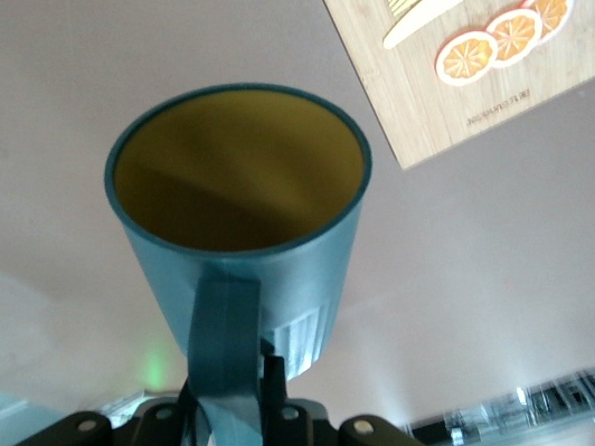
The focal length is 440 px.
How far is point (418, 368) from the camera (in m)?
1.036
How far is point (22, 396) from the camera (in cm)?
87.5
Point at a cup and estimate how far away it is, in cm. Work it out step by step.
Pixel: (237, 182)
Edge pixels: (202, 89), (318, 357)
Size in the image = √((318 - 202)² + (357 - 89)²) = 292 px
True size ≈ 10.6 cm
Distance from the camera = focal length · true size / size in the image = 440 · 10.6 / 292 = 16.0 cm
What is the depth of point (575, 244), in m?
0.737
